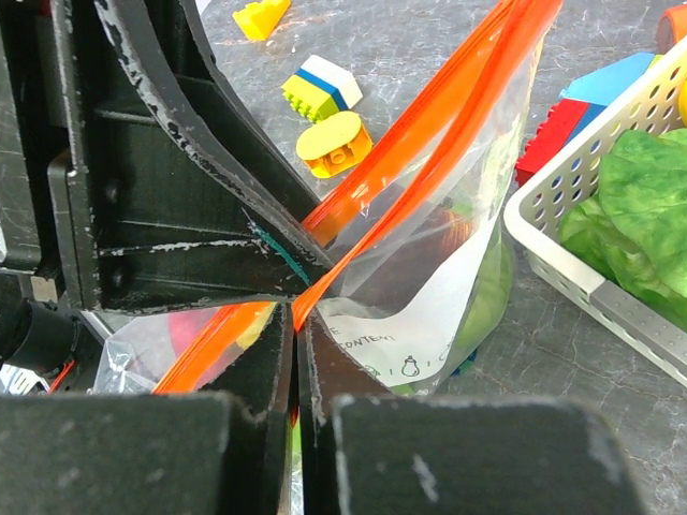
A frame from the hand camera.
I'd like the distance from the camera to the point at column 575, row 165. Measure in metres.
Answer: 0.278 m
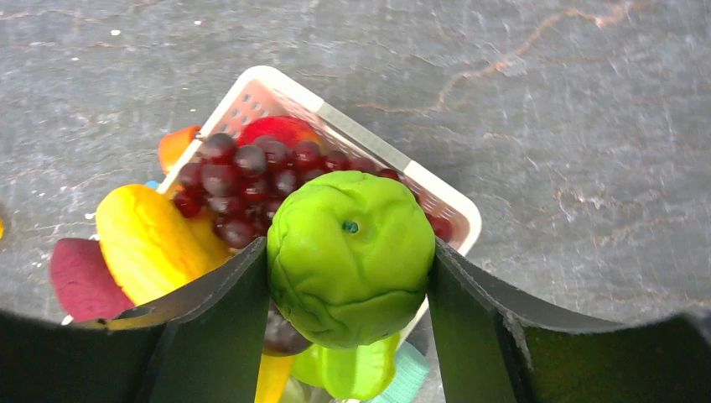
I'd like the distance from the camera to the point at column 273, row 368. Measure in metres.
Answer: 0.225 m
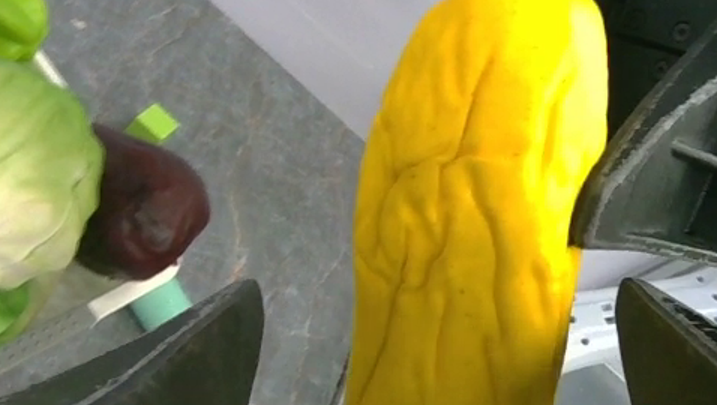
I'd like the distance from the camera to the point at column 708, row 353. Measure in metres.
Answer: 0.093 m
